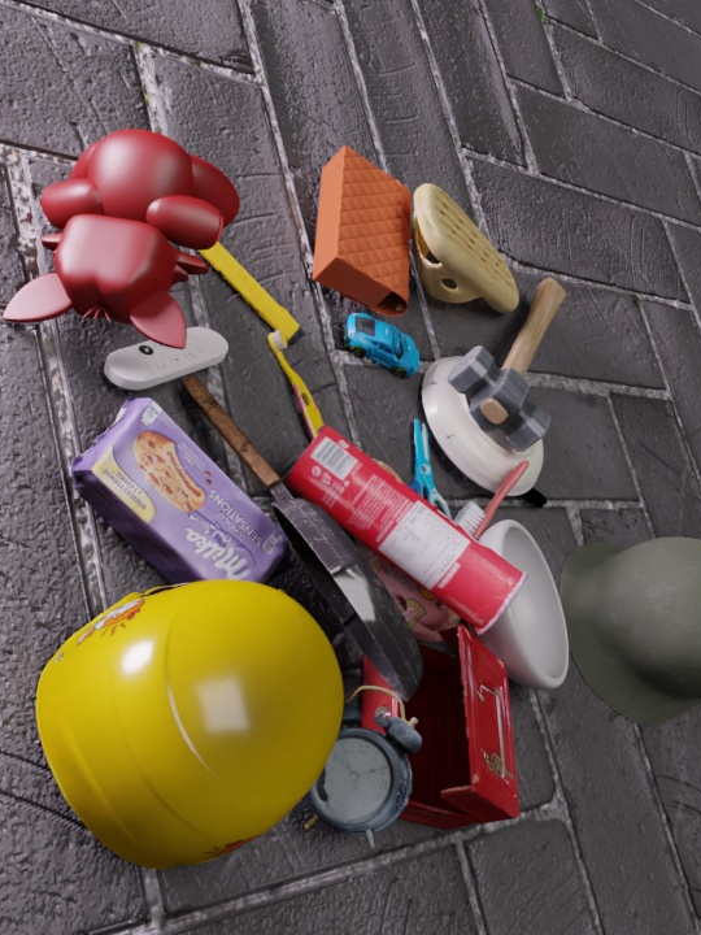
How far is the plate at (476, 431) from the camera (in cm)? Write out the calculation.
Edges: (483, 347), (483, 489)
Real span across the view: about 16.1 cm
Span in pixels = 489 - 347 = 142 px
Focal length: about 1190 px
Depth = focal length * real span / span in pixels = 1190 * 16.1 / 142 = 134.9 cm
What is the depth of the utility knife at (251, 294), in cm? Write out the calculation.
Edges: (212, 246), (295, 340)
Real span across the view: about 12.4 cm
Span in pixels = sqrt((295 - 212)^2 + (340 - 246)^2) = 125 px
Depth = focal length * real span / span in pixels = 1190 * 12.4 / 125 = 118.0 cm
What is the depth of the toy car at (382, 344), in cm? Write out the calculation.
Edges: (344, 324), (420, 362)
Real span across the view: about 9.3 cm
Span in pixels = sqrt((420 - 344)^2 + (362 - 324)^2) = 85 px
Depth = focal length * real span / span in pixels = 1190 * 9.3 / 85 = 130.2 cm
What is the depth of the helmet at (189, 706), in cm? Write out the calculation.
Edges: (34, 718), (340, 718)
Real span across the view: about 22.5 cm
Span in pixels = 340 - 34 = 306 px
Depth = focal length * real span / span in pixels = 1190 * 22.5 / 306 = 87.5 cm
